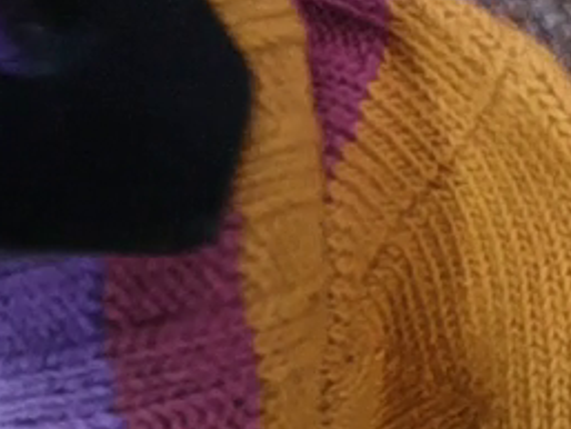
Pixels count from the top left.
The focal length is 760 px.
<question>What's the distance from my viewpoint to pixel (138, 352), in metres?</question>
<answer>0.054 m</answer>
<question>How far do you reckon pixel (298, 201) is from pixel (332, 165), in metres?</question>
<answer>0.011 m</answer>
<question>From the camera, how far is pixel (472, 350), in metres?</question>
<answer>0.067 m</answer>
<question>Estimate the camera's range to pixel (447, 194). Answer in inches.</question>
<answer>2.6 in</answer>
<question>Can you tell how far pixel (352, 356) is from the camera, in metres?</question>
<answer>0.073 m</answer>
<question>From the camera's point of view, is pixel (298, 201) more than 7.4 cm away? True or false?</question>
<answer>false</answer>
